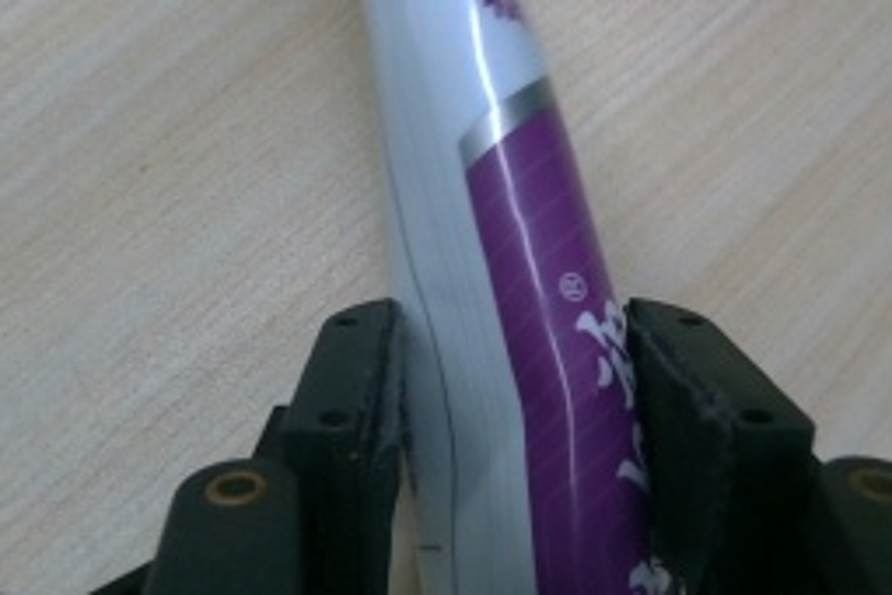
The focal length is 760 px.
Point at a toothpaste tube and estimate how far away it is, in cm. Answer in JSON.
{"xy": [540, 582], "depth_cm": 7.9}
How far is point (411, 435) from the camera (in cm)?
9.5
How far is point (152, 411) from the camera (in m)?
0.12
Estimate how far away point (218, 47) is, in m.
0.13
